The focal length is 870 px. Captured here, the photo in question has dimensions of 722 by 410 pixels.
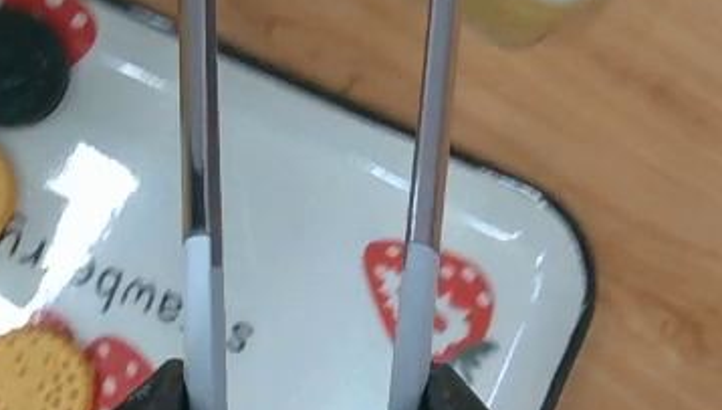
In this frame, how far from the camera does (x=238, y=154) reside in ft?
1.15

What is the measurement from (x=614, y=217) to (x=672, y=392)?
0.08m

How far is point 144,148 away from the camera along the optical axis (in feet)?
1.14

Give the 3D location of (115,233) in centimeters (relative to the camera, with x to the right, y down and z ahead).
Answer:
(-9.8, 1.2, 34.4)

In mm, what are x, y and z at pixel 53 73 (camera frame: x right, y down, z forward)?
(-119, -50, 335)

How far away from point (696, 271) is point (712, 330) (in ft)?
0.09

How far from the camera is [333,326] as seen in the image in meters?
0.35

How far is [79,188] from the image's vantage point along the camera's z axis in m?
0.34

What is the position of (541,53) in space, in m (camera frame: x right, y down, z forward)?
(0.076, -0.063, 0.373)

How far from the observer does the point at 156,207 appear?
346mm

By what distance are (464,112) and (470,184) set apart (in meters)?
0.03

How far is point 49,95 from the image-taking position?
335 mm

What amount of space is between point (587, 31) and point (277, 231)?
15.7 centimetres

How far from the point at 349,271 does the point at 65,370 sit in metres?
0.12

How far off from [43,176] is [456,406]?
0.27m

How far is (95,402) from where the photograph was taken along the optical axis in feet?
1.11

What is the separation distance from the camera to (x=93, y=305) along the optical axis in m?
0.34

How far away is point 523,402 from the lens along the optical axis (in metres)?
0.35
